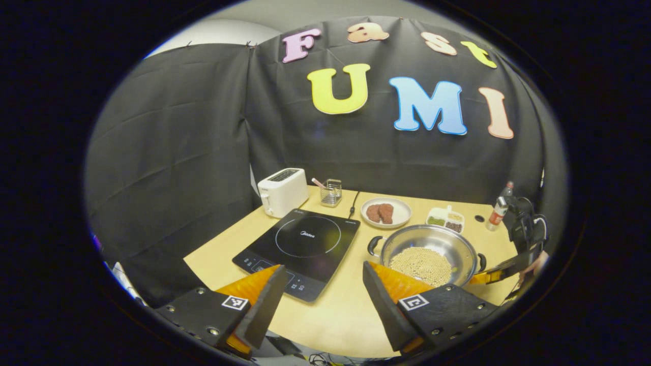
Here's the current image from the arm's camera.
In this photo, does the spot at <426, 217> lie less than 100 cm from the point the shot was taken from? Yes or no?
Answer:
yes
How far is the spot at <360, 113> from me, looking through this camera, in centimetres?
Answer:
71.7 cm
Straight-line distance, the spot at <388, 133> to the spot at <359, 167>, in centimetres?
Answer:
25.5 cm
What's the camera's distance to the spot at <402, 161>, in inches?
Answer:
28.9 in
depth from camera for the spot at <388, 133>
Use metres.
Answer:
0.708 m
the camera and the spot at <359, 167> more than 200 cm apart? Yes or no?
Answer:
no
